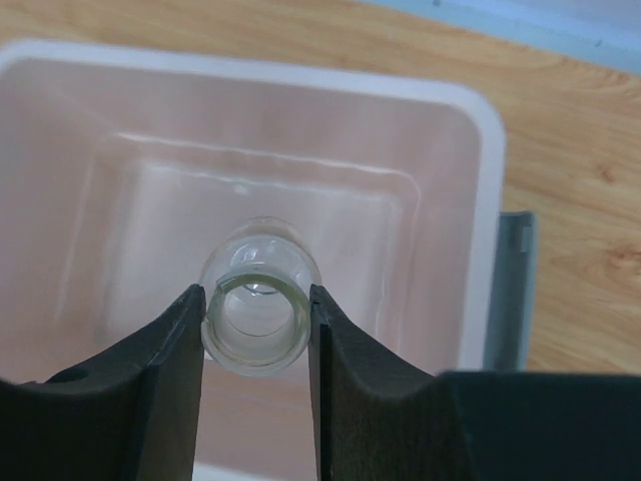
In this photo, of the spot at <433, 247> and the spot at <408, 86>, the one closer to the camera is the spot at <408, 86>.
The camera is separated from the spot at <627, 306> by 0.355 m.
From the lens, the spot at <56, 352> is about 0.306 m away.
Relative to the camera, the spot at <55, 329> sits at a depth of 0.305 m.
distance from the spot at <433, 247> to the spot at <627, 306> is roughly 0.188 m
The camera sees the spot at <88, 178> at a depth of 0.318 m.
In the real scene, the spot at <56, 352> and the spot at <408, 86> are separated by 0.304 m, point to point.
